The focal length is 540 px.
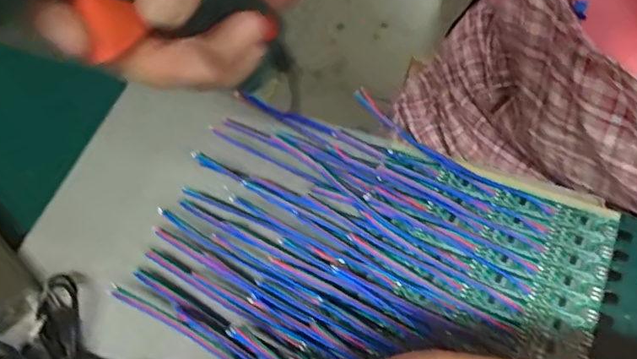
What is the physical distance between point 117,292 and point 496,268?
0.19 m

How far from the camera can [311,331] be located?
272 millimetres

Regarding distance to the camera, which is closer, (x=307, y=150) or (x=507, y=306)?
(x=507, y=306)

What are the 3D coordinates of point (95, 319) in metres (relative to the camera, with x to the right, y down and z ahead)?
(-0.119, 0.075, 0.290)

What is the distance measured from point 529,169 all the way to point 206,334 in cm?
23.6

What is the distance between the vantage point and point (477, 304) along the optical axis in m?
0.27

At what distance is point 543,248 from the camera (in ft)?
0.94

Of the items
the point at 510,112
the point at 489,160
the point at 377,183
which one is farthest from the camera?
the point at 489,160

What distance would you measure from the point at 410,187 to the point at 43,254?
0.21 m

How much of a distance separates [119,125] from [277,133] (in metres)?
0.10

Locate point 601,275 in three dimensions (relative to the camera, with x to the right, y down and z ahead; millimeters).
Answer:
(145, 49, 275)

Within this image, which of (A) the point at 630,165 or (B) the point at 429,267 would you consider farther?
(B) the point at 429,267

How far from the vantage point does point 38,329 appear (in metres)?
0.28

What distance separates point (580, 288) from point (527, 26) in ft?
0.44

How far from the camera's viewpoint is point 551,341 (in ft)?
0.86

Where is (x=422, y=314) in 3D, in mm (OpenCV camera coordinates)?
(53, 69, 273)

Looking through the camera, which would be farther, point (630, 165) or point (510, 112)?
point (510, 112)

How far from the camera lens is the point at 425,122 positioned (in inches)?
17.97

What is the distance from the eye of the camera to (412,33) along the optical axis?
1397mm

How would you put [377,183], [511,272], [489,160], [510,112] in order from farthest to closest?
1. [489,160]
2. [510,112]
3. [377,183]
4. [511,272]

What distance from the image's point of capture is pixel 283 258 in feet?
0.94

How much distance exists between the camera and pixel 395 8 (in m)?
1.32

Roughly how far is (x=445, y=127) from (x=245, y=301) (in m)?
0.23
